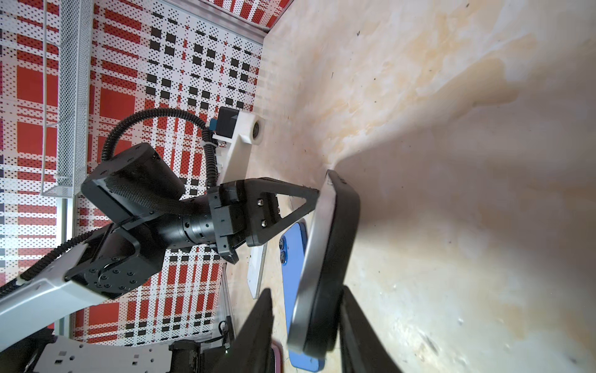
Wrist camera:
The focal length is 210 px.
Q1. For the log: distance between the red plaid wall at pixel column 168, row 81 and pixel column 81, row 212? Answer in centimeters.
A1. around 40.7 centimeters

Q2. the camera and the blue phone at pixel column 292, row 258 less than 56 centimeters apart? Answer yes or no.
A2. yes

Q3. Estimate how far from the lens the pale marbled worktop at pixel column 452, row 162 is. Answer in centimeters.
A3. around 12.3 centimeters

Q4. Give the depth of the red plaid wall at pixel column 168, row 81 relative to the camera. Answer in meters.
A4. around 0.587 meters

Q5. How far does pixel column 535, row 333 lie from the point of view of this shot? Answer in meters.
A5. around 0.087 meters

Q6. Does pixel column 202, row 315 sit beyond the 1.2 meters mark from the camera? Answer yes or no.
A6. no

